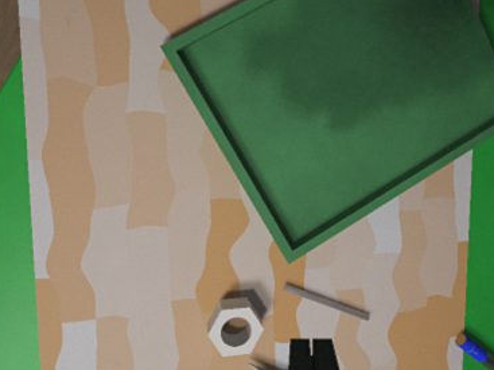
Input: Do you need to move left to be aligned with the driver bit at [326, 302]? (Y/N)
Output: N
Input: Do you need to move left to be aligned with the spot at pixel [362, 150]? (Y/N)
Output: N
Input: Do you need to move left to be aligned with the nut at [234, 339]? (Y/N)
Output: Y
